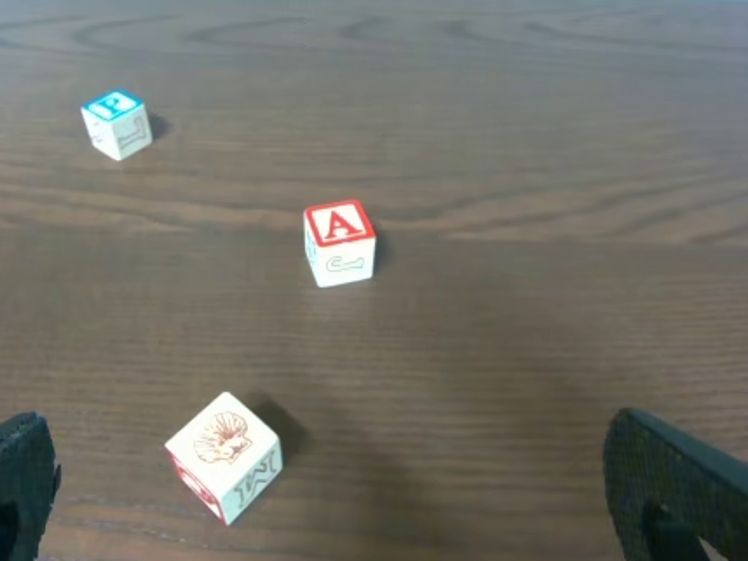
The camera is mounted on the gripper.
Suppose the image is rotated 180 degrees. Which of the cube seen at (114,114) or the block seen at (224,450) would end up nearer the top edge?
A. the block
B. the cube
A
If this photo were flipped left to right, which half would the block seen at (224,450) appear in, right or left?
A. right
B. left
A
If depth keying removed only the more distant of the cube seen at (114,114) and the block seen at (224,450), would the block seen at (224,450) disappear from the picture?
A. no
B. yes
A
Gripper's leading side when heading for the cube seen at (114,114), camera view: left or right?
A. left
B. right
A
